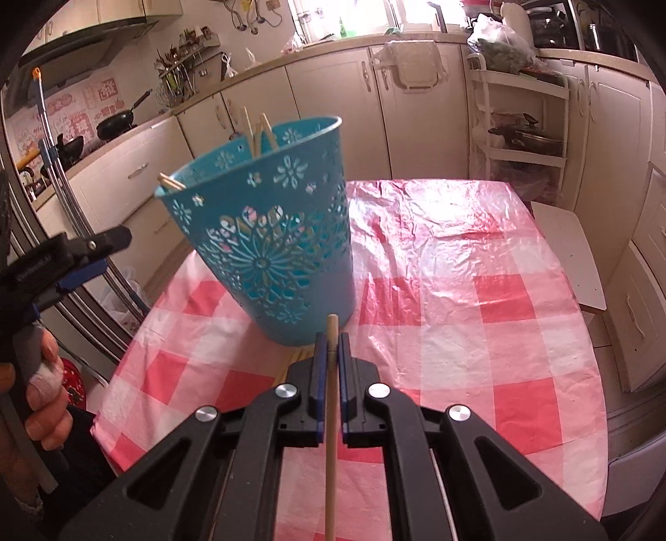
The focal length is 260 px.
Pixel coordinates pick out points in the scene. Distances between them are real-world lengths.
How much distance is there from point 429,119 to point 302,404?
44.82 inches

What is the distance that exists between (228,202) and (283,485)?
0.179 m

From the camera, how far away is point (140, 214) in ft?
3.178

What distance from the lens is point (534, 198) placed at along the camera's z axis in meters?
0.760

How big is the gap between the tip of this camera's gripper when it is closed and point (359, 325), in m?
0.093

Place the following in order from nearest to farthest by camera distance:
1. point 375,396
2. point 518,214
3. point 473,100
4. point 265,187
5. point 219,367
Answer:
point 375,396 → point 265,187 → point 219,367 → point 518,214 → point 473,100

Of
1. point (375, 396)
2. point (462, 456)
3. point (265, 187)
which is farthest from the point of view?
point (265, 187)

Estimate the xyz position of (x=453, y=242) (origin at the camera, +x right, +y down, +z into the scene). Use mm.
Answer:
(136, -40, 265)

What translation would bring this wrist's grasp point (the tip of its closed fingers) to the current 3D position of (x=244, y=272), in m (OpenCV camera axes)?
(-0.055, -0.040, 0.021)

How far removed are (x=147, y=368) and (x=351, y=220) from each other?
1.050ft

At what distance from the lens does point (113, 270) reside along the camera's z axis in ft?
1.602

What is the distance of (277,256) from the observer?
0.144 metres

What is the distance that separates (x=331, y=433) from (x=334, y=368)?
32mm

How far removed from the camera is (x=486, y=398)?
0.143m

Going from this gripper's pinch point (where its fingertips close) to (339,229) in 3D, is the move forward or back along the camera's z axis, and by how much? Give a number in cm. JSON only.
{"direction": "forward", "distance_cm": 3.5}

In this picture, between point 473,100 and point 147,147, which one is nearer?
point 473,100

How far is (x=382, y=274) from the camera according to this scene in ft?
0.842

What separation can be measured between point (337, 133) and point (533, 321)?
214mm

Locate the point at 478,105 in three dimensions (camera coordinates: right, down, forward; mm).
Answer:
(531, -633, 662)

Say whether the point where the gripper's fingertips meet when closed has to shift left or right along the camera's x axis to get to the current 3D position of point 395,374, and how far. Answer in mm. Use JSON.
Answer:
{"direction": "right", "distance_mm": 46}

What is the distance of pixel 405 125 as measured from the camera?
920 millimetres

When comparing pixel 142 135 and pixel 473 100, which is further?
pixel 142 135

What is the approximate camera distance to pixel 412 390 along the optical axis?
0.165m

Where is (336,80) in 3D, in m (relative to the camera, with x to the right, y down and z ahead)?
(0.014, -0.836, 0.841)

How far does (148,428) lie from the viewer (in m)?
0.167

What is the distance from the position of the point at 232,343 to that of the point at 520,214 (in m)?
0.385

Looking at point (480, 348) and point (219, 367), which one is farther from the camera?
point (219, 367)
